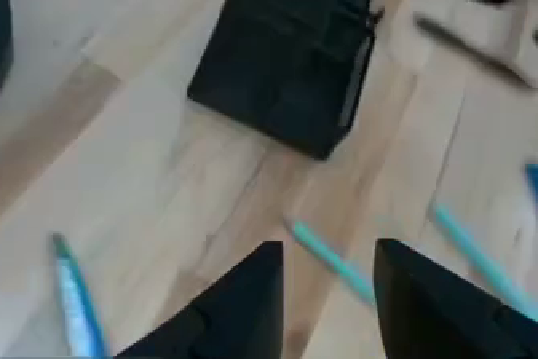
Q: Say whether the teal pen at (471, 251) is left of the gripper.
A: no
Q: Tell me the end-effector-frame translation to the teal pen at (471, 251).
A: 12.0 cm right, 11.9 cm down and 22.9 cm forward
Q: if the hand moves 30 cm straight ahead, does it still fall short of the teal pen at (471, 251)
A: no
